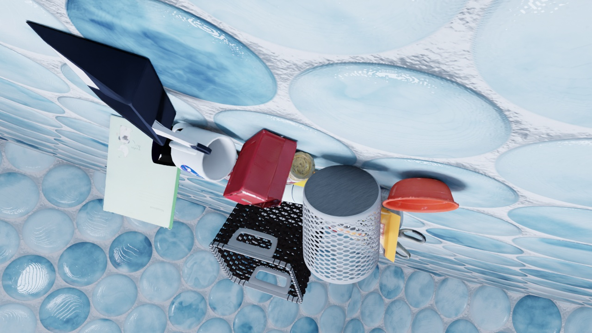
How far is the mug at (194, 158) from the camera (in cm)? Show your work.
Edge pixels: (169, 143), (234, 164)
Physical size ≈ 13.4 cm
Apparent size = √((234 - 169)² + (164 - 143)²) = 68 px
Focal length ≈ 420 px
Distance from the camera = focal length × physical size / apparent size = 420 × 13.4 / 68 = 82.8 cm
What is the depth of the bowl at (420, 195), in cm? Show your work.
Edge pixels: (382, 203), (458, 204)
Physical size ≈ 13.5 cm
Apparent size = √((458 - 382)² + (204 - 203)²) = 76 px
Distance from the camera = focal length × physical size / apparent size = 420 × 13.5 / 76 = 74.6 cm
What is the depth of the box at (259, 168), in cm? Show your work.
Edge pixels: (270, 131), (243, 205)
Physical size ≈ 14.8 cm
Apparent size = √((270 - 243)² + (205 - 131)²) = 79 px
Distance from the camera = focal length × physical size / apparent size = 420 × 14.8 / 79 = 78.7 cm
